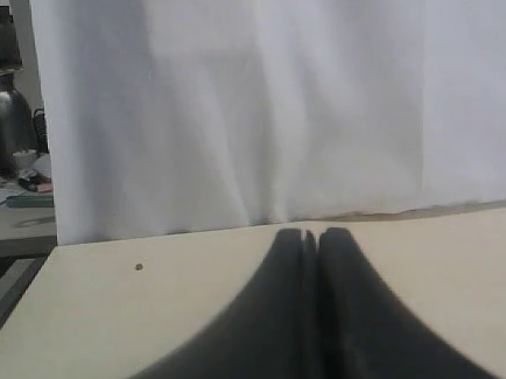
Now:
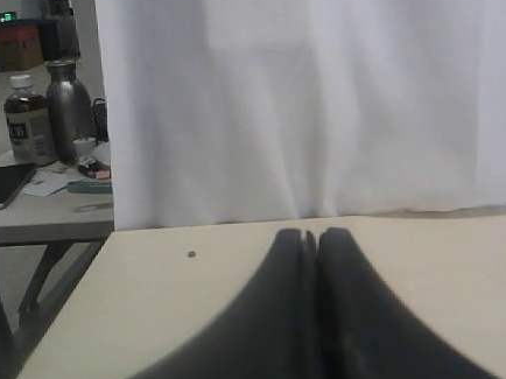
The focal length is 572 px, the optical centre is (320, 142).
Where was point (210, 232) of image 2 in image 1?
[158, 243]
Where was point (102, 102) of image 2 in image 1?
[42, 112]
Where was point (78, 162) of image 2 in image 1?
[19, 176]
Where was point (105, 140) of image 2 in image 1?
[46, 152]
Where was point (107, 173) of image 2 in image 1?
[49, 186]
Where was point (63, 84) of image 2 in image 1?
[1, 94]
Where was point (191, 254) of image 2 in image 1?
[139, 267]
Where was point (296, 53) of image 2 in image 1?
[242, 59]
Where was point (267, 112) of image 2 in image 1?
[214, 119]
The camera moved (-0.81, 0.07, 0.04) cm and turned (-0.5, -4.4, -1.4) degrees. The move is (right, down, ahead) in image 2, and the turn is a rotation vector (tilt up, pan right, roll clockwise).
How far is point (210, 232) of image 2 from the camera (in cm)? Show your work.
Match in image 1: (158, 243)
Lens distortion: small
With the camera's turn undone = (158, 243) rotated by (0.5, 4.4, 1.4) degrees = (202, 233)
Disparity in x = 202 - 210 = -8 px, too small to triangulate
Depth by eye ≈ 71.7 cm
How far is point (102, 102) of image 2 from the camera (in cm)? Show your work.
Match in image 1: (42, 112)
Lens distortion: small
With the camera's turn undone = (42, 112) rotated by (0.5, 4.4, 1.4) degrees = (95, 102)
Disparity in x = 95 - 102 = -7 px, too small to triangulate
Depth by eye ≈ 122.4 cm
